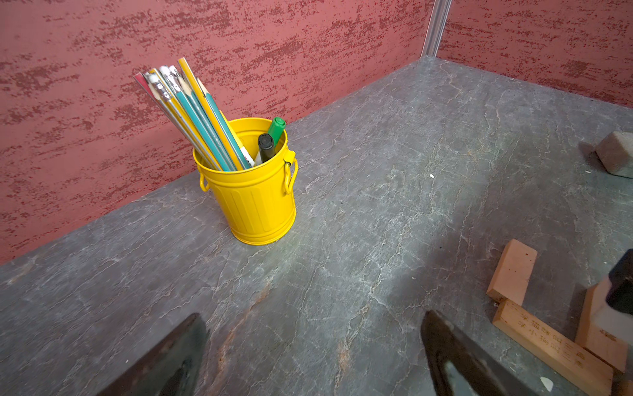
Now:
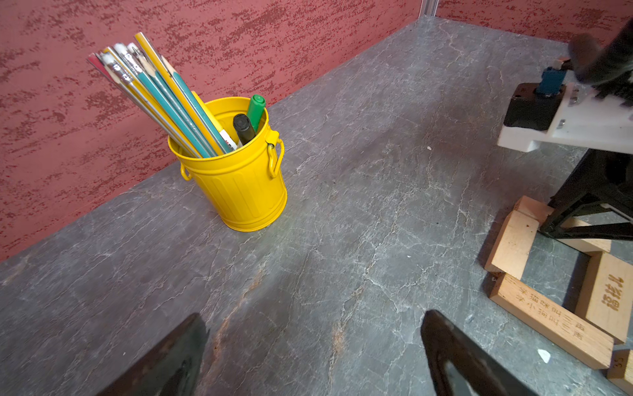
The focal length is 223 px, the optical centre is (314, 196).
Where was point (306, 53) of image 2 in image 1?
[317, 82]
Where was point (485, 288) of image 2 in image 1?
[487, 313]
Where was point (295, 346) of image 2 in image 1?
[301, 362]
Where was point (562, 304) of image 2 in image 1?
[562, 332]
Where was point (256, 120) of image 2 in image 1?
[276, 140]
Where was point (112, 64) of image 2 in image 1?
[156, 83]
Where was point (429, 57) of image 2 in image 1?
[431, 93]
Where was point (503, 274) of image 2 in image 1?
[505, 300]
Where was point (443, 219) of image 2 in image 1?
[446, 244]
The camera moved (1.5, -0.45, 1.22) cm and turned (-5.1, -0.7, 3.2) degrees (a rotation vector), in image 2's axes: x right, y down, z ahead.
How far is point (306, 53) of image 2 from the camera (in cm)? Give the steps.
In image 1: (317, 82)
Lens distortion: small, but non-square pixels can throw off triangulation
Depth ≈ 44.6 cm
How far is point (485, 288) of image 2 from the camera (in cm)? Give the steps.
In image 1: (487, 313)
Lens distortion: small, but non-square pixels can throw off triangulation
Depth ≈ 21.7 cm
